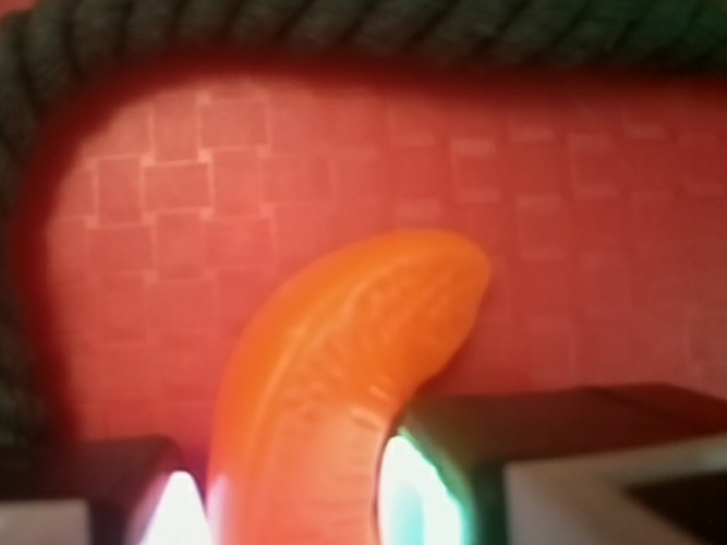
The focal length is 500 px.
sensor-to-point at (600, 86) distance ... 0.078 metres
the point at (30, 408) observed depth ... 0.055 metres
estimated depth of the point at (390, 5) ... 0.063 metres
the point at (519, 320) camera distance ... 0.072 metres
